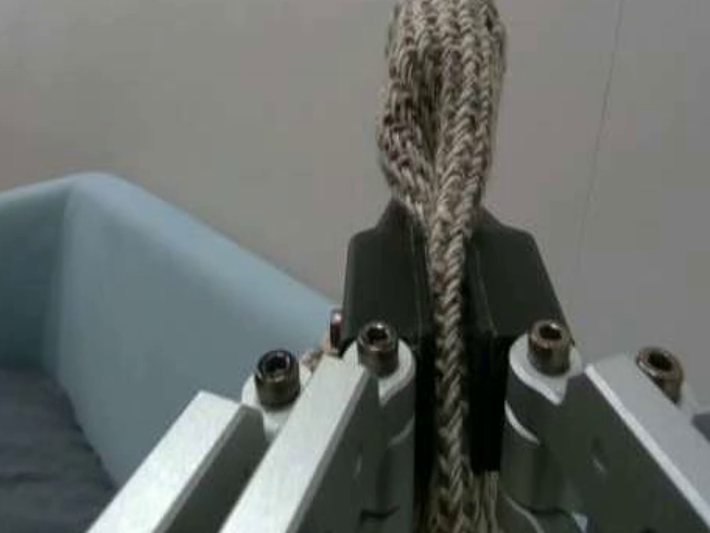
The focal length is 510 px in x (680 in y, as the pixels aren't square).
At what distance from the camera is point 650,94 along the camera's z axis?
0.44 m

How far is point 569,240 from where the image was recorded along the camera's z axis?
0.49 metres

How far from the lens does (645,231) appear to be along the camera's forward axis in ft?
1.46

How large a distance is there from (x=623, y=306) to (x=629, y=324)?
0.01 meters

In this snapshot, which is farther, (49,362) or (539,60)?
(49,362)

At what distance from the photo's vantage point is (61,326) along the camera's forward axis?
4.025 ft

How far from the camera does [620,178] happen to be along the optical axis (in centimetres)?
46.0

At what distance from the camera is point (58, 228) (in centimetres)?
120.0

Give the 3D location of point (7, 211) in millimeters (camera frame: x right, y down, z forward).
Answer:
(-755, -92, 1128)

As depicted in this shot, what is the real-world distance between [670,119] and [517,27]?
0.18 meters

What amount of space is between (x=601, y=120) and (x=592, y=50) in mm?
55

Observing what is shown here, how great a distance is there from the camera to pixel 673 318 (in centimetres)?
43.2

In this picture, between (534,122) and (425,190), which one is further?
(534,122)

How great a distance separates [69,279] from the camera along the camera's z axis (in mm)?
1208

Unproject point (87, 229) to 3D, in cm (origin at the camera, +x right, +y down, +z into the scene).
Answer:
(-58.7, -6.2, 114.0)

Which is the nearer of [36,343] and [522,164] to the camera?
[522,164]

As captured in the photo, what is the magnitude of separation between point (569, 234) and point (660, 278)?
8.9 cm

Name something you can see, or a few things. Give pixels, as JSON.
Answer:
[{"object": "knit", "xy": [442, 56]}]
